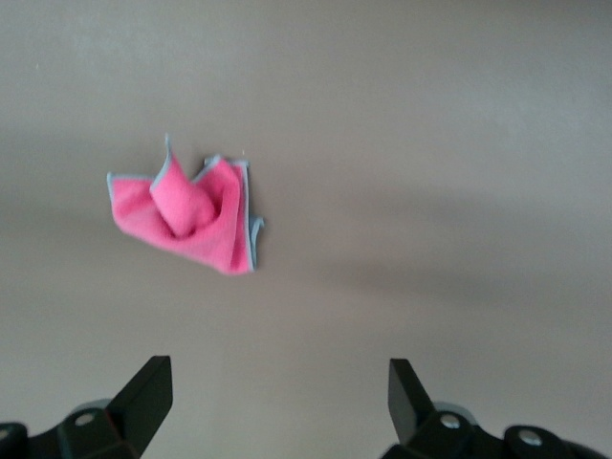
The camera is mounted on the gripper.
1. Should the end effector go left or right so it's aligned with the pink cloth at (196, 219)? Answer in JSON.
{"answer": "left"}
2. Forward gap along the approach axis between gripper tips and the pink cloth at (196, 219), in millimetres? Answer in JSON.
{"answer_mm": 245}
